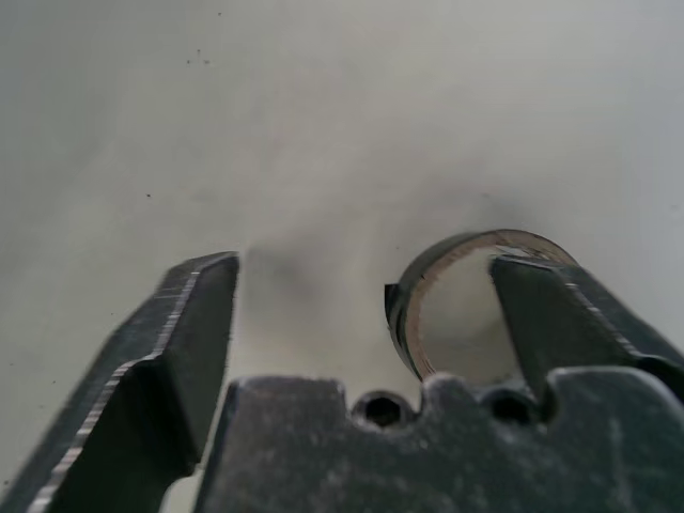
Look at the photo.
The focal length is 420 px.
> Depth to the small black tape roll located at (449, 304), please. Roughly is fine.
110 mm
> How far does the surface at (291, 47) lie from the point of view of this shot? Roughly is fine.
108 mm
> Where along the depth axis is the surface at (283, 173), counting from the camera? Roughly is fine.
110 mm
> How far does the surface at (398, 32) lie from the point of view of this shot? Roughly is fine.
110 mm
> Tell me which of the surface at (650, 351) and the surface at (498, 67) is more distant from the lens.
the surface at (498, 67)
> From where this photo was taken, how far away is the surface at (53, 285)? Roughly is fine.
106 mm
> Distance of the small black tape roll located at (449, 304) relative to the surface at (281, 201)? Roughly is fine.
52 mm
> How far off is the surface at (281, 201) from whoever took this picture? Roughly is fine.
111 mm
